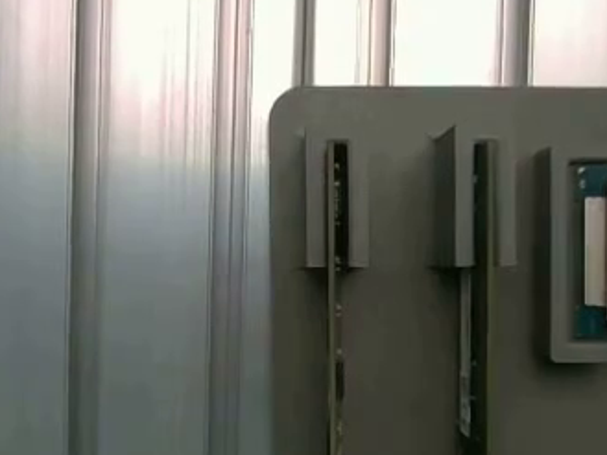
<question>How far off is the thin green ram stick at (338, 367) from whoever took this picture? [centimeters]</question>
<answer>Approximately 18.7 centimeters.</answer>
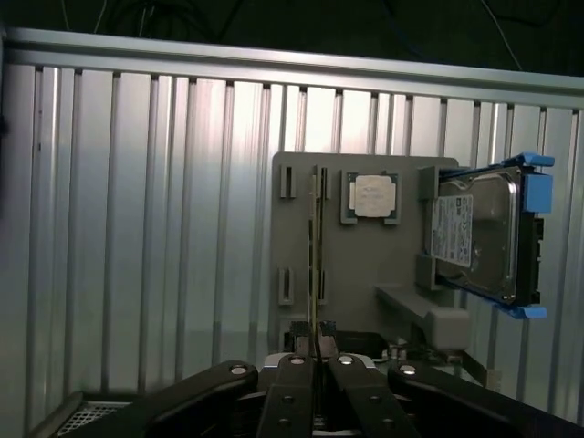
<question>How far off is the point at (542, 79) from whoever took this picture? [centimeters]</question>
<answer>Approximately 40.8 centimeters.</answer>
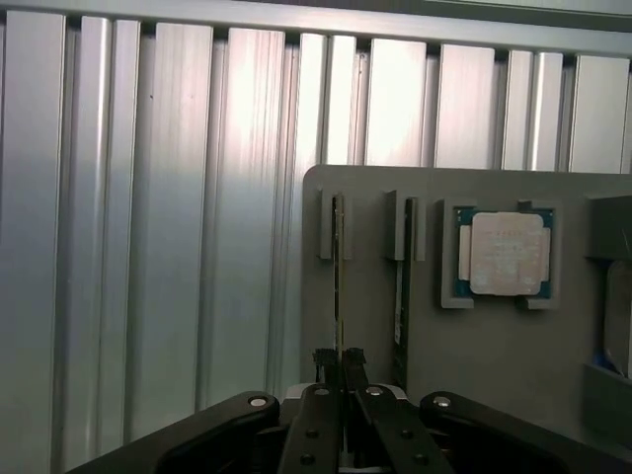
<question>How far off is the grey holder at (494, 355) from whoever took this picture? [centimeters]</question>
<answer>Approximately 21.6 centimeters.</answer>
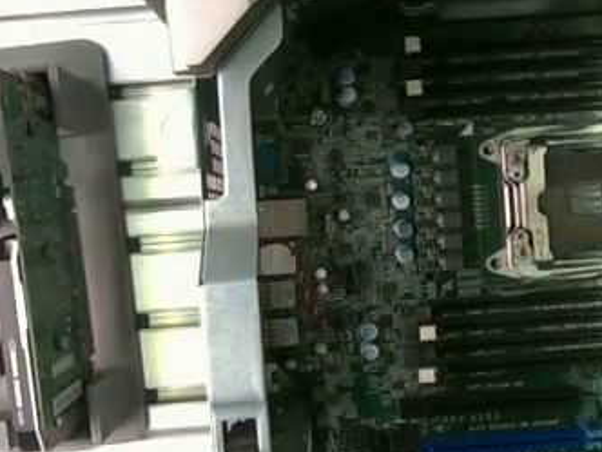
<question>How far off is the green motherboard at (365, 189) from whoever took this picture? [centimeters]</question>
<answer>Approximately 35.2 centimeters.</answer>
